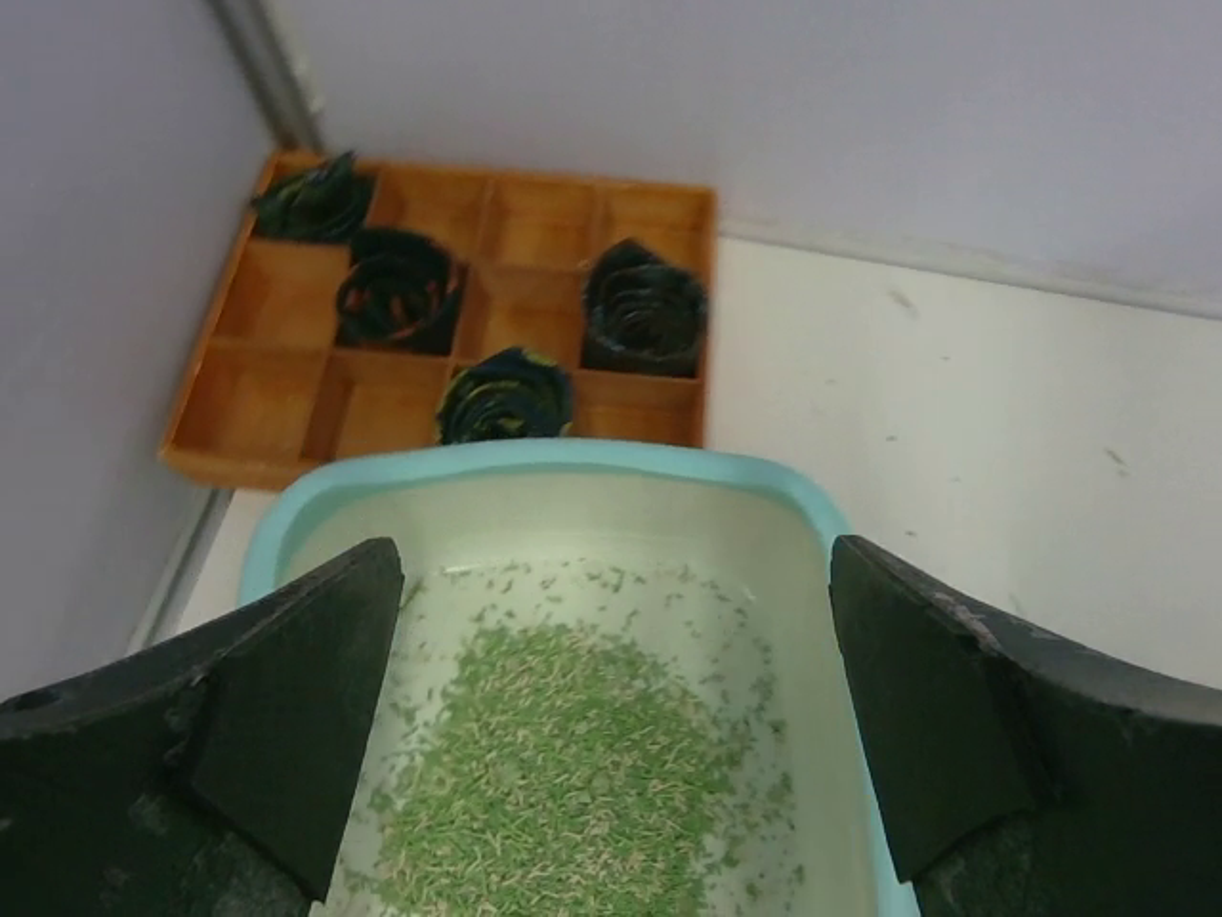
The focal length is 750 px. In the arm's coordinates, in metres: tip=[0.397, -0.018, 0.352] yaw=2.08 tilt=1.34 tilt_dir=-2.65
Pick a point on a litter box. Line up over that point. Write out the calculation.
Litter box: at (690, 553)
Where the gripper would land: (596, 736)
Gap right in the image ≈ 0.061 m
Gap up in the image ≈ 0.113 m
Image right, in the arm's axes = (cos(yaw), sin(yaw)) = (cos(2.08), sin(2.08)) = (-0.487, 0.873)
Image up, in the arm's axes = (-sin(yaw), cos(yaw)) = (-0.873, -0.487)
Move = gap right × image right + gap up × image up = 0.061 × (-0.487, 0.873) + 0.113 × (-0.873, -0.487) = (-0.128, -0.002) m
New position = tip + move = (0.397, -0.018) + (-0.128, -0.002) = (0.269, -0.020) m
Length of the move = √((-0.128)² + (-0.002)²) = 0.128 m
Already lined up (within 0.02 m)? 0.128 ≥ 0.02, so no
